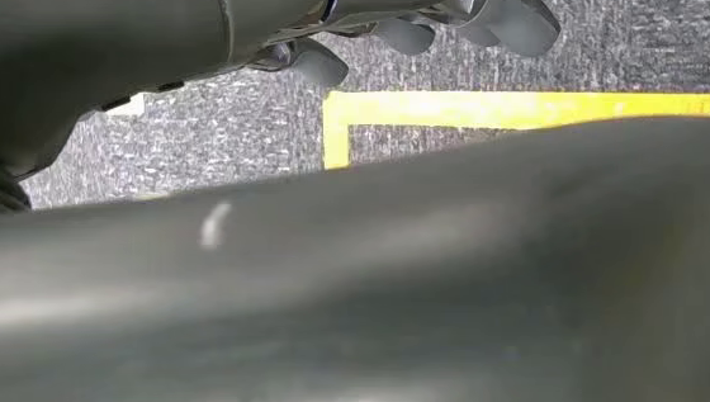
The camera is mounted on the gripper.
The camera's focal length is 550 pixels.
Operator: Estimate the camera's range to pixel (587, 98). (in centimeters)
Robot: 57.0 cm
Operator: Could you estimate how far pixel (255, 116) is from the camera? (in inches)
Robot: 33.6 in
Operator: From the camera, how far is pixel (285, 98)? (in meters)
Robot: 0.813 m
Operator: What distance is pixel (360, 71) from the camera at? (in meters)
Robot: 0.733 m
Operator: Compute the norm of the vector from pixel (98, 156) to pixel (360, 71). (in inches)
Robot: 24.8 in
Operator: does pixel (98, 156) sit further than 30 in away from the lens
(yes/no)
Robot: yes
